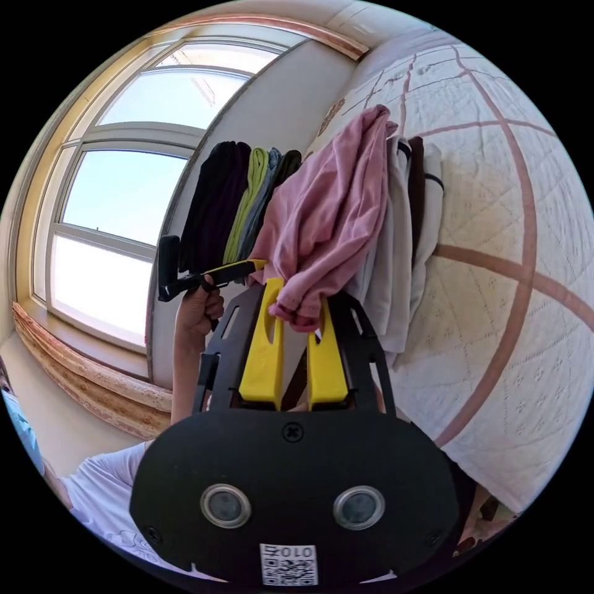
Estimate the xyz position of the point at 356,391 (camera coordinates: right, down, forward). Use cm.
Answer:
(2.3, 3.5, 6.2)

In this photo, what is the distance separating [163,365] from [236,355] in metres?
1.260

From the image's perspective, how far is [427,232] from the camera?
0.126m

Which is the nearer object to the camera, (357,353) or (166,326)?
(357,353)

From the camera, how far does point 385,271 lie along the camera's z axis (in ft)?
0.405

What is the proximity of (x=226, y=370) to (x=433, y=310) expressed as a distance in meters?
0.166

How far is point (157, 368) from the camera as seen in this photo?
35.23 inches

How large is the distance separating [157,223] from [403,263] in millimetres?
1225

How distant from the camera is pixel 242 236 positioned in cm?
39.1

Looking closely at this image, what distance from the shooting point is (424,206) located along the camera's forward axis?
0.403ft

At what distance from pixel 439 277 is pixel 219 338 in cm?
17.7

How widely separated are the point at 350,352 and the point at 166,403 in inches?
45.10

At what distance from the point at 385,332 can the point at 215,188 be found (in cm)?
44.8

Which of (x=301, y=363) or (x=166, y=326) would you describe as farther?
(x=301, y=363)

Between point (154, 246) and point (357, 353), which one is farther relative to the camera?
point (154, 246)

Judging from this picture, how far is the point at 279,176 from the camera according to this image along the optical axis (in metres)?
0.363

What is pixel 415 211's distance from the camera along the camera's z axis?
12.4 centimetres

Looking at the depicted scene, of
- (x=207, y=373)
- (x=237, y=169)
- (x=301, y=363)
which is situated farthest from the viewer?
(x=301, y=363)

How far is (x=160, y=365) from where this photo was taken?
2.938 ft

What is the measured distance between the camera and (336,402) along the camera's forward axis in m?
0.061

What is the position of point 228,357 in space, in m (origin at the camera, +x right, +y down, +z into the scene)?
(-0.031, 0.024, 0.071)

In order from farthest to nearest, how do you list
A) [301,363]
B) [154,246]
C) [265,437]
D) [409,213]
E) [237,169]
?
[301,363], [154,246], [237,169], [409,213], [265,437]

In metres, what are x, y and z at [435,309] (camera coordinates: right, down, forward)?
(0.123, 0.006, 0.126)
